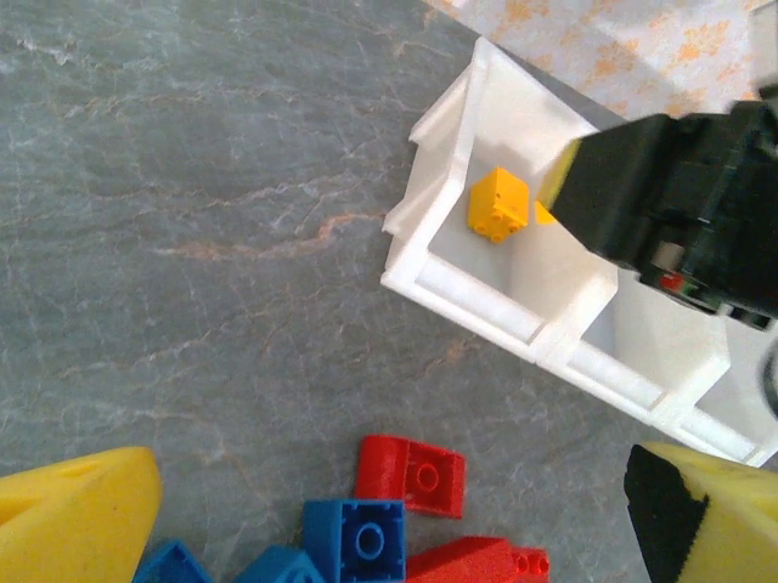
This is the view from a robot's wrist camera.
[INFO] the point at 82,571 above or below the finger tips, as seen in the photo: below
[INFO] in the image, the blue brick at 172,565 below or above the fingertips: below
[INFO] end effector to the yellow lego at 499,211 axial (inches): 10.3
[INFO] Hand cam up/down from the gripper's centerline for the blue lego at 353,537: down
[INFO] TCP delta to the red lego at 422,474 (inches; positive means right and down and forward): (0.7, 4.8, 4.5)
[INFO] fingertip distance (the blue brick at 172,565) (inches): 5.4
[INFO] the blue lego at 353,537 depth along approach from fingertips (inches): 2.5
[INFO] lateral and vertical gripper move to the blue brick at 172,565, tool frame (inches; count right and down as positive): (-3.2, 3.9)
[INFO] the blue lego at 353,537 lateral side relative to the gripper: left
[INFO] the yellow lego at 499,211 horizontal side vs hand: right
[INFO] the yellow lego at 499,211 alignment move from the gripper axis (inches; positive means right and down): (3.0, 0.9)
